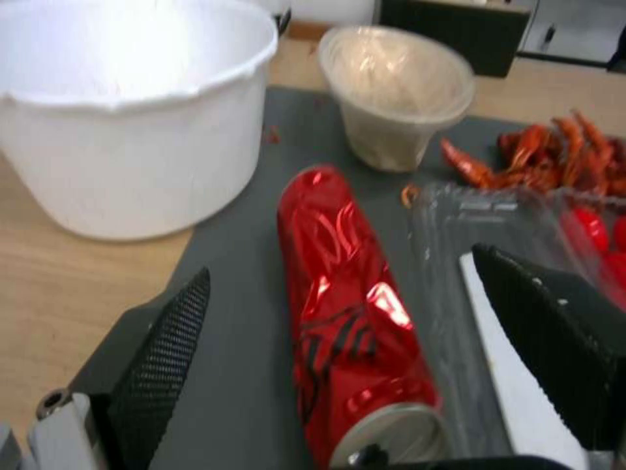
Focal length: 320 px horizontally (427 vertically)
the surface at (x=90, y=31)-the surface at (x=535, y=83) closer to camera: surface at (x=90, y=31)
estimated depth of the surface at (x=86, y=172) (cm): 20
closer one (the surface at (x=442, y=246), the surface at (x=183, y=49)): surface at (x=442, y=246)
